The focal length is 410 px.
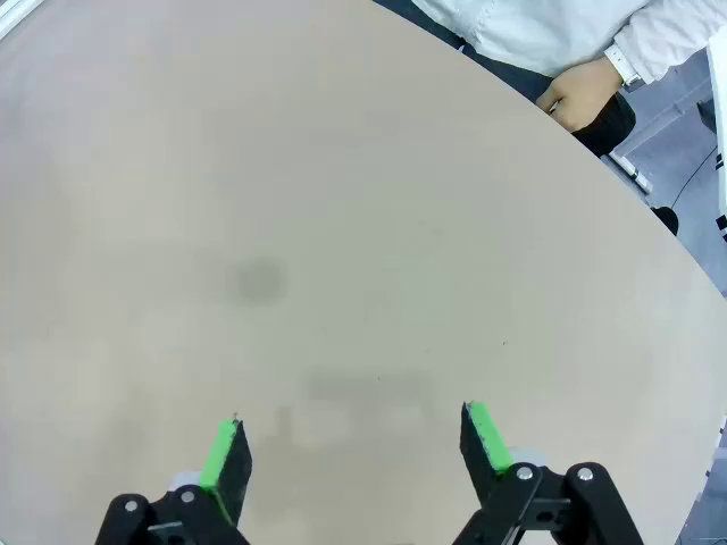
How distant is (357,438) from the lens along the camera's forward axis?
9.71 inches

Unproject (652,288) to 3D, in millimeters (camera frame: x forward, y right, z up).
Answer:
(256, 221, -3)

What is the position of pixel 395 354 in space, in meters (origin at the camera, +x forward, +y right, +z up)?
(0.254, 0.024, -0.043)

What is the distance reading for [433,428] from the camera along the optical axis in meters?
0.246

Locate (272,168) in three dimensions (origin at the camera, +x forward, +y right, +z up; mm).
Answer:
(277, -59, 81)

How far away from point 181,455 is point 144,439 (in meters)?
0.030

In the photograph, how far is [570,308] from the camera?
0.839 ft

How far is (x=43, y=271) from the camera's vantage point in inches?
10.70

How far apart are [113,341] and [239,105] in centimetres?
19.9

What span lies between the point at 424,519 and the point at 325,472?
7.2 centimetres

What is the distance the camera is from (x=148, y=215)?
27.5 cm

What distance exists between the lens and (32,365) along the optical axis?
26.0 centimetres

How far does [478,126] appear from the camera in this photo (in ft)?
0.913

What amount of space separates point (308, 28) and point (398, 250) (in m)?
0.204

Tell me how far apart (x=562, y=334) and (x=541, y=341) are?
1.7cm

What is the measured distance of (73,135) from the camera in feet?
0.955

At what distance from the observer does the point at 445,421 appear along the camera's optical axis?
24.7 centimetres

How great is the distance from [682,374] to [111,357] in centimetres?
42.7
